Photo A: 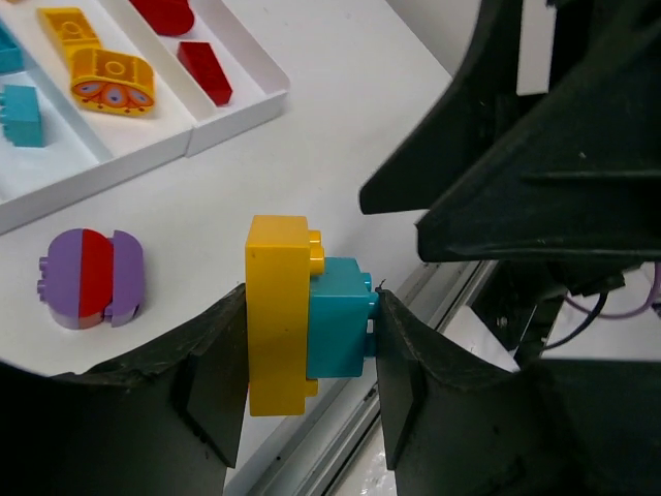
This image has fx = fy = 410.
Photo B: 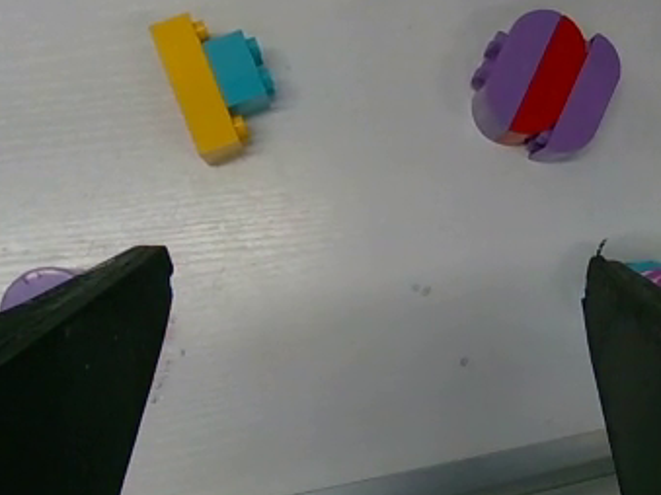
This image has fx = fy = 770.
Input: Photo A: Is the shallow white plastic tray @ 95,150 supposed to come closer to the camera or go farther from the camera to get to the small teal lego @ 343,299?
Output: Closer
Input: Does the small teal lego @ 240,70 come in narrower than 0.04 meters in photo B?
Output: Yes
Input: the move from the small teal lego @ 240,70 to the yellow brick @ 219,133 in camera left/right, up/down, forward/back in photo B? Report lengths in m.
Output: Left by 0.009 meters, down by 0.028 meters and back by 0.004 meters
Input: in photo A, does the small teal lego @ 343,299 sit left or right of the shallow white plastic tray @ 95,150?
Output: Right
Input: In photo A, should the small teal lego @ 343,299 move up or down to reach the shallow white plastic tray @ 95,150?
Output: Up
